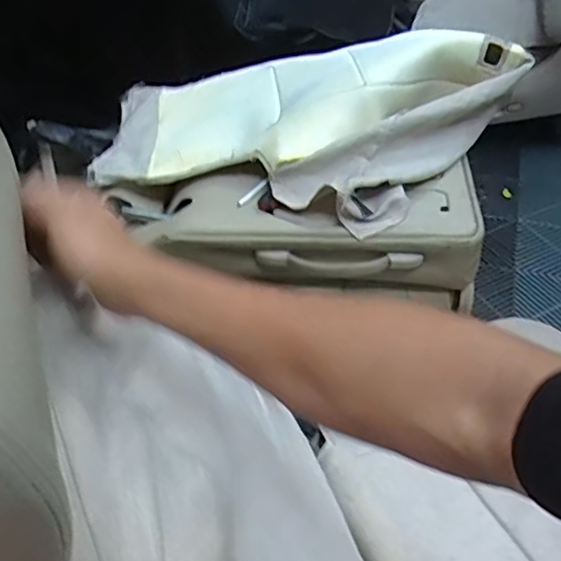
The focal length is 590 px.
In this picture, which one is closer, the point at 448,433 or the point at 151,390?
the point at 448,433

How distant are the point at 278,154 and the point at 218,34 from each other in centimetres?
107.7

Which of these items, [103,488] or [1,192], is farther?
[103,488]

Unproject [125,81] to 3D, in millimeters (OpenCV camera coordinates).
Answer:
(-610, -784, 2329)

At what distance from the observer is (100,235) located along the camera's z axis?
1.255ft

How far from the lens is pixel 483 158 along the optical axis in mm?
1568

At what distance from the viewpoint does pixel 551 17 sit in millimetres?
1414

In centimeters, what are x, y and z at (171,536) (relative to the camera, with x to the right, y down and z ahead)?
(-6.7, 15.8, 36.7)

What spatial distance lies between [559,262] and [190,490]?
1.227 m

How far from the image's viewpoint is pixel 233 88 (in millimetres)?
1155

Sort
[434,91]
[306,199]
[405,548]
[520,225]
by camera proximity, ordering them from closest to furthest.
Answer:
[405,548] < [306,199] < [434,91] < [520,225]

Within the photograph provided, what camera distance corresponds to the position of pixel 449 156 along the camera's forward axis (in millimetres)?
958

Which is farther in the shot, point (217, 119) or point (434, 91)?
point (217, 119)

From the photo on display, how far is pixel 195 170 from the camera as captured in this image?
3.211ft

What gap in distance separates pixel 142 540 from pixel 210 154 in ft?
2.451

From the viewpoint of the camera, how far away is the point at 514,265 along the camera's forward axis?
1.387 meters

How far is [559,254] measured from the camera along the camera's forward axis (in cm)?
140.3

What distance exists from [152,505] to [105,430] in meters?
0.061

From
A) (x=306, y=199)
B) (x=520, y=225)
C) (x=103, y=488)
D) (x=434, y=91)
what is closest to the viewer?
(x=103, y=488)

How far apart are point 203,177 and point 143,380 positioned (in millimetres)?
579

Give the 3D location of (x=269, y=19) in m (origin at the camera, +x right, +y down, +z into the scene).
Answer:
(-0.034, -0.769, 1.743)

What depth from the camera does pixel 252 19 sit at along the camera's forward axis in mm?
1738

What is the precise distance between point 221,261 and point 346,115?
297 millimetres
